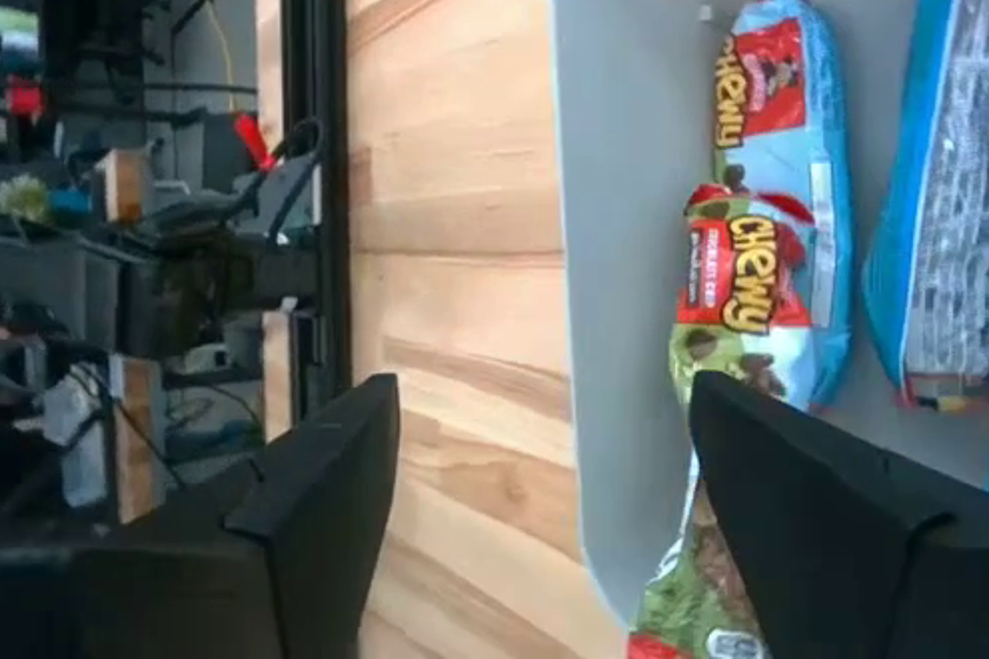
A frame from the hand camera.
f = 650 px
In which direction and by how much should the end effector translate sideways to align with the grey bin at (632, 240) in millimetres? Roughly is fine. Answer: right 26
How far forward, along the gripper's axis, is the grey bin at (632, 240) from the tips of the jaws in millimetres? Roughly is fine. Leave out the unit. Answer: 77
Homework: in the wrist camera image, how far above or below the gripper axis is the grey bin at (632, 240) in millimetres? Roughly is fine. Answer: up 7
